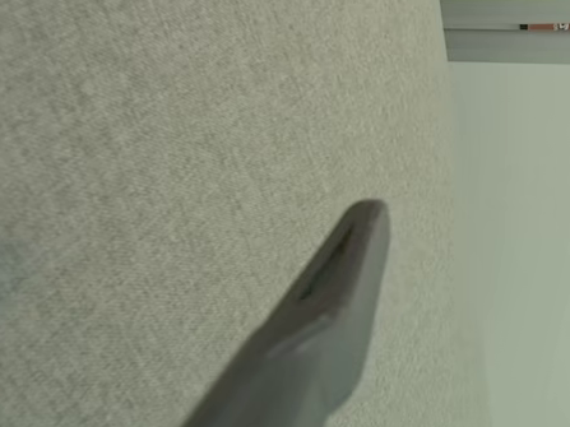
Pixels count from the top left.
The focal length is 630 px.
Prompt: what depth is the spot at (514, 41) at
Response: 0.677 metres

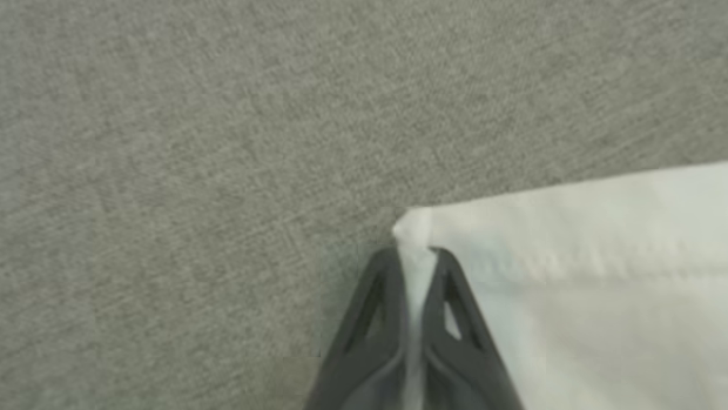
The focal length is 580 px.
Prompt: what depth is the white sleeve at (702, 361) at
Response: 0.090 metres

